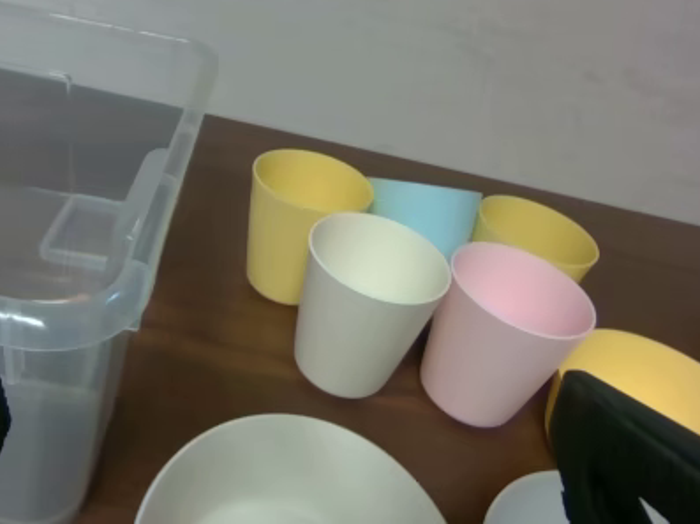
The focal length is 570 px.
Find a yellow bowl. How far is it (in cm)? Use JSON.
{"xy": [646, 367], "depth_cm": 34.2}
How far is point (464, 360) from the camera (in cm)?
29.8
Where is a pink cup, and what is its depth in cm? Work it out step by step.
Location: (484, 383)
Edge pixels: (431, 394), (549, 263)
Size in pixels = sqrt((549 - 431)**2 + (394 - 263)**2) = 176 px
True size ~ 9.9 cm
Distance = focal length * true size / size in pixels = 570 * 9.9 / 176 = 32.1 cm
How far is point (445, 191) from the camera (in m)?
0.34
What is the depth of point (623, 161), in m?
0.58
